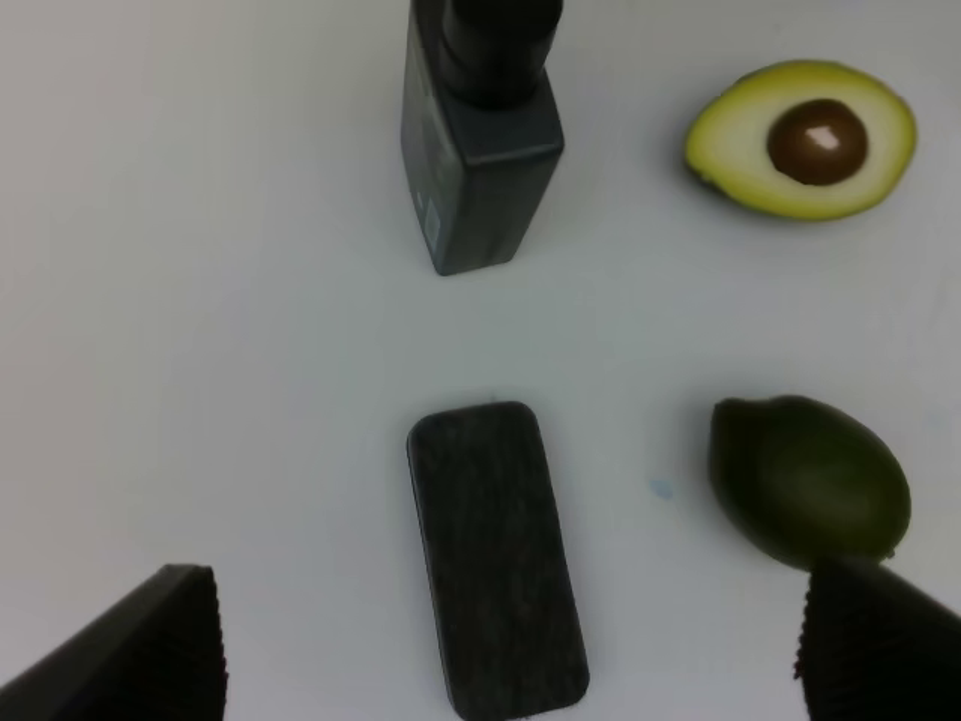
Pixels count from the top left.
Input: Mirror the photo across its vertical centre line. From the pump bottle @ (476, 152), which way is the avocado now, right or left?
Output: left
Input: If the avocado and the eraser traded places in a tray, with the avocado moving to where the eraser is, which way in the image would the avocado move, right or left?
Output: left
